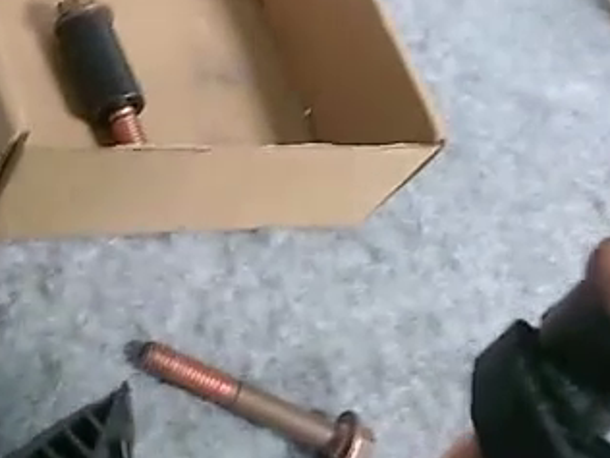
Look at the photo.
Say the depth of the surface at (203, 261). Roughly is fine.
0.28 metres.
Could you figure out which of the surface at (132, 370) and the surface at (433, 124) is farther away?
The surface at (433, 124).
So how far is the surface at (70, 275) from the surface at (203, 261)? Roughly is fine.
0.05 metres.
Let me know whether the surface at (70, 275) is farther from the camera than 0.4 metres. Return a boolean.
False
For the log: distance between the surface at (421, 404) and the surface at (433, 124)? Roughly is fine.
0.09 metres.
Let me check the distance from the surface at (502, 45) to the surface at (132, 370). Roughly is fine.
0.29 metres.
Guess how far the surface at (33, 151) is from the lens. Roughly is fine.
0.21 metres.
